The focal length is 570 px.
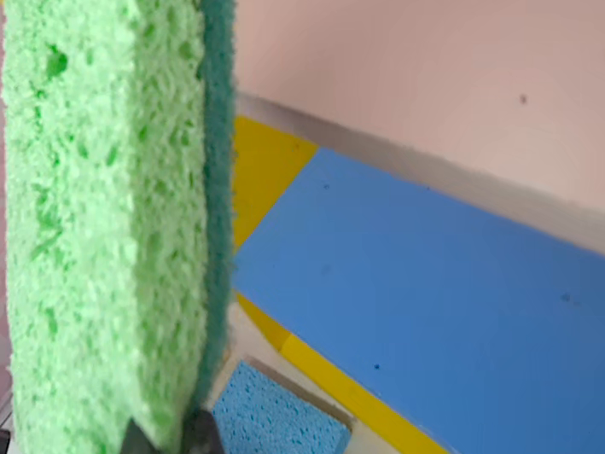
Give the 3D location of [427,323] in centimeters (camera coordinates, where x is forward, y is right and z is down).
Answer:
(41.3, 7.3, 5.4)

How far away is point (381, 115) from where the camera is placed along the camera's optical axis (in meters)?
0.148

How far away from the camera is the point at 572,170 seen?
0.407 feet

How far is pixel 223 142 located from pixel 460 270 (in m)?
0.356

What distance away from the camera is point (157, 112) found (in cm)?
7.9

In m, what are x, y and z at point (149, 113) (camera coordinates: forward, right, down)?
(0.078, -0.022, -0.015)

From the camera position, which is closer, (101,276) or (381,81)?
(101,276)

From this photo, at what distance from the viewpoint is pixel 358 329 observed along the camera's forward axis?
16.71 inches

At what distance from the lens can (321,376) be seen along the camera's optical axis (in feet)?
1.847

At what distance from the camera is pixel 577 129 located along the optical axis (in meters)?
0.128

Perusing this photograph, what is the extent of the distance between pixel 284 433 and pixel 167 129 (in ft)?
1.621

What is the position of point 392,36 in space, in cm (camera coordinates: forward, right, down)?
(16.3, 2.4, -5.0)

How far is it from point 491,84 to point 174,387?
0.323 feet

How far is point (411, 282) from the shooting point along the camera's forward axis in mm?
430

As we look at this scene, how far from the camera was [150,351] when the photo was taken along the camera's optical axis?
0.081 meters

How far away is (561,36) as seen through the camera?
143 mm

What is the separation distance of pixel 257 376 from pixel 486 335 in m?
0.248

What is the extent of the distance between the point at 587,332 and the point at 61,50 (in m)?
0.354
